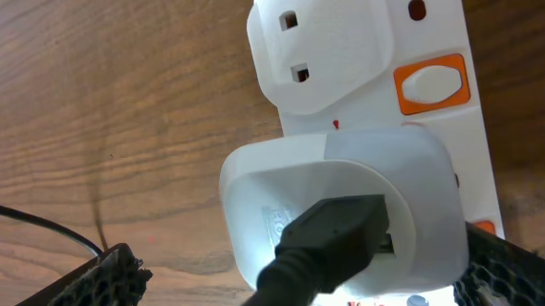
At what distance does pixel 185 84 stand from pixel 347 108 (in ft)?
0.31

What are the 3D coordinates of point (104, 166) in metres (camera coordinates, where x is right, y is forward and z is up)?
(-0.108, 0.202, -0.009)

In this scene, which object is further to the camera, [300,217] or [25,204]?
[25,204]

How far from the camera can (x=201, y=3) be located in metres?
0.15

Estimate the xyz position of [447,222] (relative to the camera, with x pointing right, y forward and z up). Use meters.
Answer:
(0.040, 0.070, -0.016)

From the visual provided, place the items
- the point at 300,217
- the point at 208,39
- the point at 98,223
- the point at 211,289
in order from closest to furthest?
the point at 300,217 → the point at 208,39 → the point at 211,289 → the point at 98,223

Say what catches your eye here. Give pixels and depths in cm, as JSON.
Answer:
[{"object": "socket", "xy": [426, 32], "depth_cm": 9.2}, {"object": "orange switch", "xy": [434, 80], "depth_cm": 9.4}]

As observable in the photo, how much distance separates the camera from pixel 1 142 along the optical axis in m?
0.25

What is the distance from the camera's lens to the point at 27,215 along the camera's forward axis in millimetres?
175

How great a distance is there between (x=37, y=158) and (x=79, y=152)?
0.165ft

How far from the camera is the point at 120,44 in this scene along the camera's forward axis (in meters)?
0.18

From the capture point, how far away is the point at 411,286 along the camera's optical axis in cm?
7.5

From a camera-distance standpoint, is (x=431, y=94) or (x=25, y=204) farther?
(x=25, y=204)

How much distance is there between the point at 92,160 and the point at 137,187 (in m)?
0.04

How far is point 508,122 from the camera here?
106 mm

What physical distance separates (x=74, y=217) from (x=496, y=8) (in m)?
0.27

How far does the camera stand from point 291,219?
0.278 ft

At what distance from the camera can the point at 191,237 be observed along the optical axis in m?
0.18
